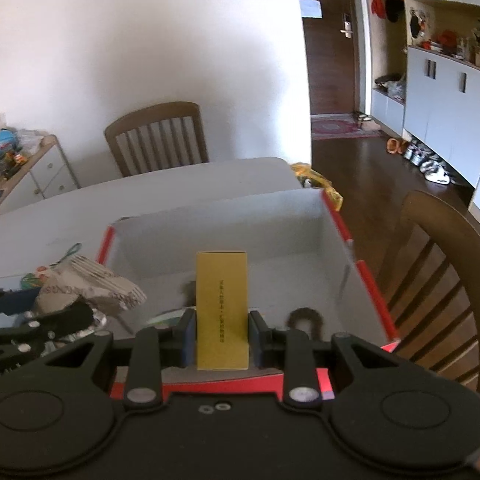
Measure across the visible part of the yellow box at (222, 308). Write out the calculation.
Actual size ≈ 6.3 cm
Opposite edges: (222, 251), (222, 369)
Size in pixels = 369 - 251 = 118 px
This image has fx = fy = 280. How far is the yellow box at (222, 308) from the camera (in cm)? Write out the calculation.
Depth = focal length · actual size / size in pixels = 280 · 6.3 / 118 = 14.9 cm
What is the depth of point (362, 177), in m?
1.804
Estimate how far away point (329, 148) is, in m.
2.161
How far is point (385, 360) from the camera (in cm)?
6.9
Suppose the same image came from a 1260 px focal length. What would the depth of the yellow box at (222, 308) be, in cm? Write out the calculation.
Depth = focal length · actual size / size in pixels = 1260 · 6.3 / 118 = 67.3 cm
